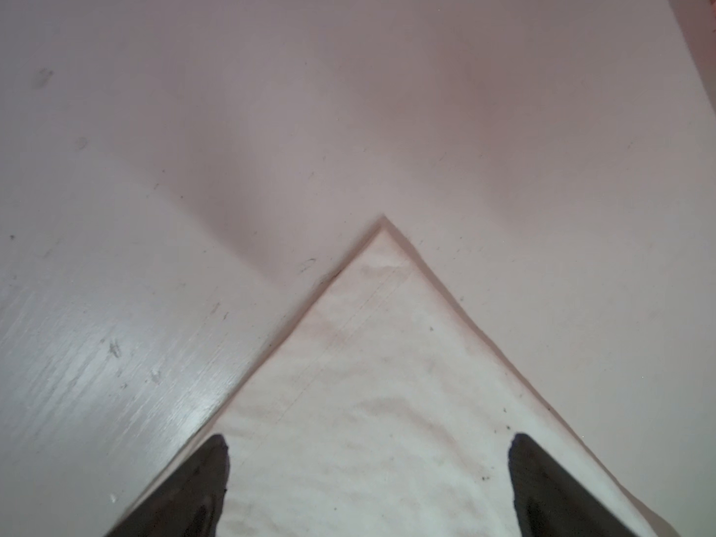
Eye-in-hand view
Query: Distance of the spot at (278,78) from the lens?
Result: 113 mm.
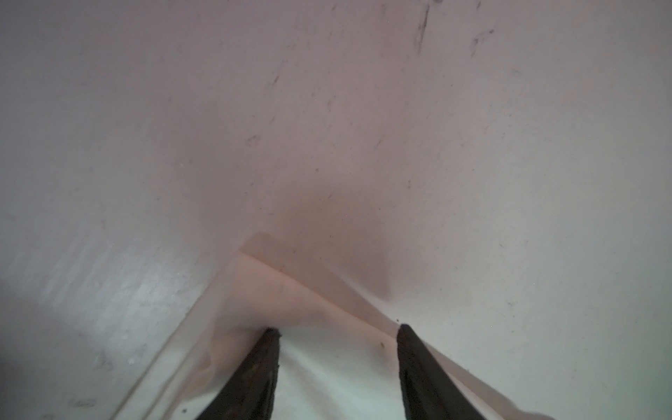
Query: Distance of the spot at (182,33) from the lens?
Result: 75 mm.
